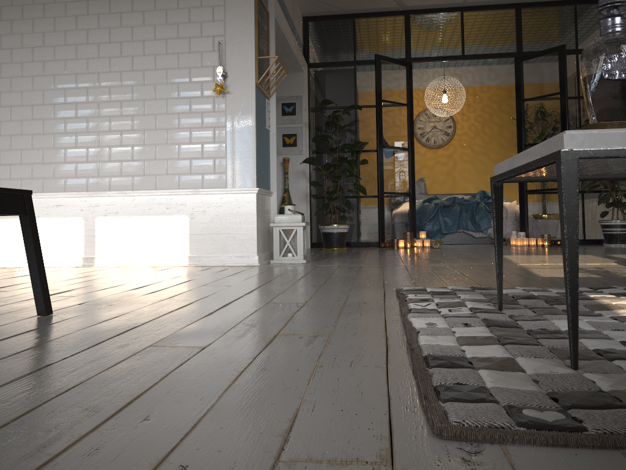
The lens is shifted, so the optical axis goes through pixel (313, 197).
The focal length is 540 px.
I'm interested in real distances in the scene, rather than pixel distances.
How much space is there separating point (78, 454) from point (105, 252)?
12.4ft

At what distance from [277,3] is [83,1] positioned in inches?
64.8

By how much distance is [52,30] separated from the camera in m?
4.42

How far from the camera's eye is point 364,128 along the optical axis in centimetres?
689

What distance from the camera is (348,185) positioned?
271 inches

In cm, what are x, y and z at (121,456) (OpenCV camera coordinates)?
(-27, 36, 76)

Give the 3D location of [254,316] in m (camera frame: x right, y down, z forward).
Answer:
(-0.21, 0.41, 1.88)

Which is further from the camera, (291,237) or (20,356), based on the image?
(291,237)

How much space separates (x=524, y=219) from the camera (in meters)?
6.57

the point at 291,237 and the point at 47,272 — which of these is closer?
the point at 47,272

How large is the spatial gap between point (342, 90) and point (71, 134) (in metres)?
3.58

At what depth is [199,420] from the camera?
2.97 feet

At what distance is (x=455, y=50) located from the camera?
679cm

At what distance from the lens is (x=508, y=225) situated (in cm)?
694

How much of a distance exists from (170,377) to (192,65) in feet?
11.4

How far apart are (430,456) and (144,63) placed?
13.5ft

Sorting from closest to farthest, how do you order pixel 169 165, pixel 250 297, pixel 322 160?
pixel 250 297
pixel 169 165
pixel 322 160

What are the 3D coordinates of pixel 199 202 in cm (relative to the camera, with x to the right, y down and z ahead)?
(-89, 3, 423)

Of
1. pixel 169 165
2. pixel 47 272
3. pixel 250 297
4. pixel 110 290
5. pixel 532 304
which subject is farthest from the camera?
pixel 169 165

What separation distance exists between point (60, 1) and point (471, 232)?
5.31m

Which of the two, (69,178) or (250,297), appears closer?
(250,297)

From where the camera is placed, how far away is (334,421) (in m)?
0.88

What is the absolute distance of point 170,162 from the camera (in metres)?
4.25
